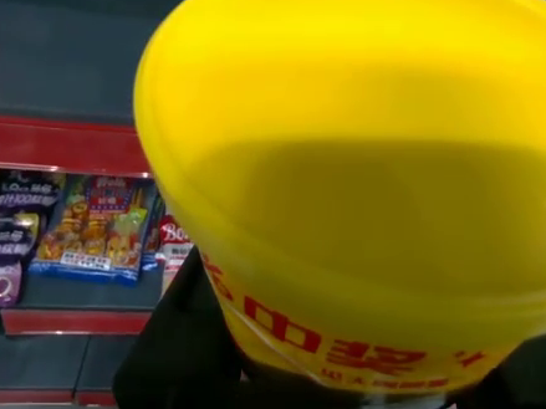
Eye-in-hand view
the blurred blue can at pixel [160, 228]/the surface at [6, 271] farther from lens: Not in view
